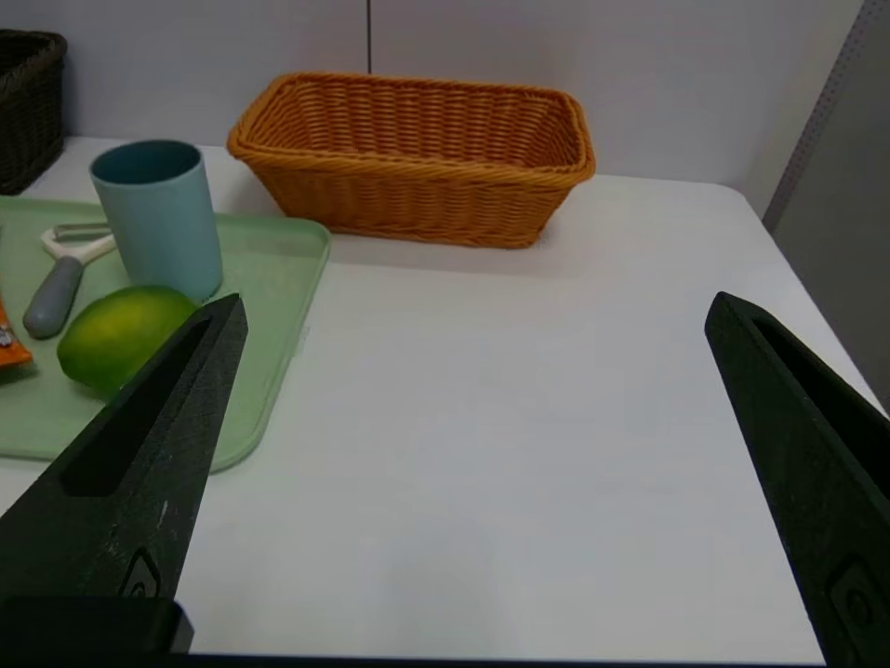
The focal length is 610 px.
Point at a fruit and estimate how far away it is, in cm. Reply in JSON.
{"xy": [126, 324], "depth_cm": 34.2}
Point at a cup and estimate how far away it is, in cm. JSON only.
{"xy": [171, 238], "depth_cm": 40.2}
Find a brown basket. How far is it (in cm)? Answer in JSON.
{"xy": [423, 192], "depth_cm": 47.9}
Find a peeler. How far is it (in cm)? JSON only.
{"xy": [47, 313], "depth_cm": 40.6}
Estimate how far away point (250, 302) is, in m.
0.451
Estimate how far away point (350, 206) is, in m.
0.505
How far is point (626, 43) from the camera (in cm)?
56.8
